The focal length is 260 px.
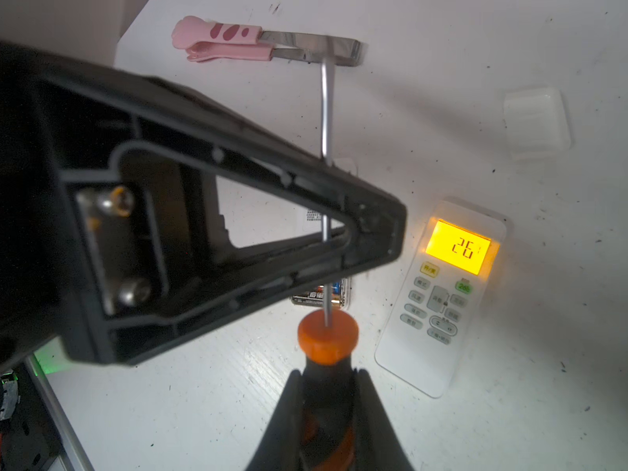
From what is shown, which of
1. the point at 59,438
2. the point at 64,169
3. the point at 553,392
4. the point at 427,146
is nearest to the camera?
the point at 64,169

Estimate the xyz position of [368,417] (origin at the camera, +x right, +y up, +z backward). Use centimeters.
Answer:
(1.5, -4.5, -7.0)

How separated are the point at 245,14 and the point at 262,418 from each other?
435mm

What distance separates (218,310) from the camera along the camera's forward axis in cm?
7.3

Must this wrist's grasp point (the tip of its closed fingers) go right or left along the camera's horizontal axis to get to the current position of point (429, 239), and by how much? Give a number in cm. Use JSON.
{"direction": "right", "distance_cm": 8.6}

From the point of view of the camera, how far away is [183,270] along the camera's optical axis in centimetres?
7.7

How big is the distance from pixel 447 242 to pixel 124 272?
198 mm

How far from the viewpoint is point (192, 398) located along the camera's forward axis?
256mm

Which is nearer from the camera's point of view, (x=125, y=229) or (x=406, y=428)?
(x=125, y=229)

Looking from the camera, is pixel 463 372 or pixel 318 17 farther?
pixel 318 17

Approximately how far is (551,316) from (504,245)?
2.14 inches

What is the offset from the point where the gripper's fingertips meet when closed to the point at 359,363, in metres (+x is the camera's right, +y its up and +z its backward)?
(0.033, -0.048, -0.120)

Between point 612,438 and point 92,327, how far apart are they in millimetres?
277

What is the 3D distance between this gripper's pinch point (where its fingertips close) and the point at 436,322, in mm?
126

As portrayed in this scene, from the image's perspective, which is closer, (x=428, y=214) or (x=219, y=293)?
(x=219, y=293)

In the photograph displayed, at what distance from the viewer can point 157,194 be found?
0.220ft

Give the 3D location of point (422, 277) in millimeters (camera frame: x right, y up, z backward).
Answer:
(84, -30, -198)

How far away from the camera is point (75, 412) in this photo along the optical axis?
0.296m

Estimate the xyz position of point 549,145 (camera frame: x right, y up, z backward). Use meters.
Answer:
(0.188, 0.068, -0.199)

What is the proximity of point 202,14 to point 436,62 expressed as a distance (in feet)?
1.078

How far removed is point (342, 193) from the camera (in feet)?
0.213

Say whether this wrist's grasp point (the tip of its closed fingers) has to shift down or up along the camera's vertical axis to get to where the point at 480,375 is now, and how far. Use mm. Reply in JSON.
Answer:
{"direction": "down", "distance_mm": 46}

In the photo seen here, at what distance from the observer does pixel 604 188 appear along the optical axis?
0.184m

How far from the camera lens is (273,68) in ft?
1.024

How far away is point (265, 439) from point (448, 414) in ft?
0.594

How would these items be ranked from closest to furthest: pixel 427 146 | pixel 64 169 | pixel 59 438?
pixel 64 169 → pixel 427 146 → pixel 59 438

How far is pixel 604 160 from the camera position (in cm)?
18.8
